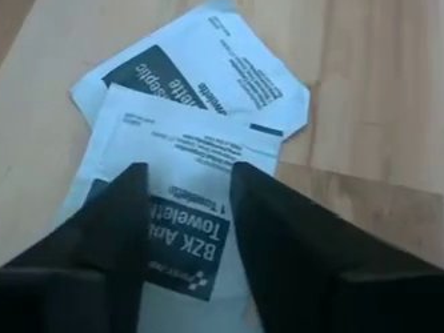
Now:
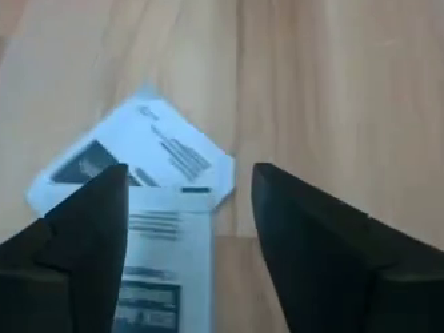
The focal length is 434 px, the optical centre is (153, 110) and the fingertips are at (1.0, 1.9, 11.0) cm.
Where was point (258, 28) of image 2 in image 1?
out of view
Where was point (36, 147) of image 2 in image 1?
[91, 42]
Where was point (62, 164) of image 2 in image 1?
[116, 65]
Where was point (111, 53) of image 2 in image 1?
out of view
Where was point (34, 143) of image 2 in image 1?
[87, 38]
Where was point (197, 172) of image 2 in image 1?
[267, 100]
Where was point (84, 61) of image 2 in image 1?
out of view
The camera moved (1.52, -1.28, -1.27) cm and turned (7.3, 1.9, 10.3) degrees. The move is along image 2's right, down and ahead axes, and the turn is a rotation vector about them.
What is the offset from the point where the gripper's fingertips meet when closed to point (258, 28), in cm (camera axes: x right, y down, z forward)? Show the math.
Match in image 1: out of view, so can't triangulate
Depth by eye ≈ 16.6 cm
Right of the camera = (x - centre x) · depth / focal length = (258 - 153) · 16.6 / 434 = 4.0 cm
Down from the camera = (y - centre y) · depth / focal length = (28 - 110) · 16.6 / 434 = -3.1 cm
Offset = (right, down, depth) - fingertips = (4.0, -3.1, 16.6) - (1.0, 1.9, 11.0) = (3.0, -5.0, 5.6) cm
Between the fingers? no
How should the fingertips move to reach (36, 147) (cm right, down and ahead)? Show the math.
Match in image 1: (91, 42)
Lens distortion: small
Without the rotation = (91, 42) rotated by (-7.3, -1.9, -10.3) degrees = (71, 111)
Parallax in y = 111 - 147 = -36 px
Pixels from centre = 111 - 110 = 1 px
Depth = (focal length · move down - pixels from centre · move ahead) / parallax = (434 · (-1.28) - 1 · (-1.27)) / (-36) = (-555.52 - (-1.27)) / (-36) = -554.25 / (-36) = 15.4 cm
Right of the camera = (x - centre x) · depth / focal length = (36 - 153) · 15.4 / 434 = -4.2 cm
Down from the camera = (y - centre y) · depth / focal length = (147 - 110) · 15.4 / 434 = 1.3 cm
Offset = (right, down, depth) - fingertips = (-4.2, 1.3, 15.4) - (1.0, 1.9, 11.0) = (-5.2, -0.6, 4.4) cm
Between the fingers? no
